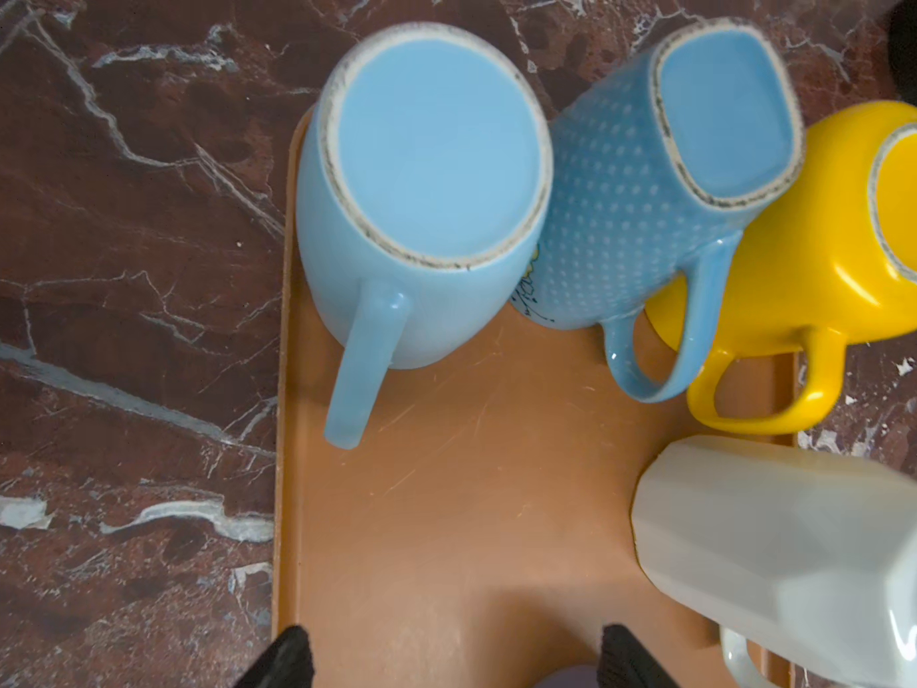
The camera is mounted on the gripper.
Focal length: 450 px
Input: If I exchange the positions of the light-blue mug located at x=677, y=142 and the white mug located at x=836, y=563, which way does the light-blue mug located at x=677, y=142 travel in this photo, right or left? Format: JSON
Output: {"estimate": "right"}
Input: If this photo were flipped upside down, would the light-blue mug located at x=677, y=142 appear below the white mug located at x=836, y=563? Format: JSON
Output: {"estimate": "yes"}
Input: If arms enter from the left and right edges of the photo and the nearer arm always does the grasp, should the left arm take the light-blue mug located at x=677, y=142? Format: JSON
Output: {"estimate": "no"}
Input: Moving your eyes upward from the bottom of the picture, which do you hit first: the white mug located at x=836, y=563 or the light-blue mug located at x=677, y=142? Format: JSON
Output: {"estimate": "the white mug"}
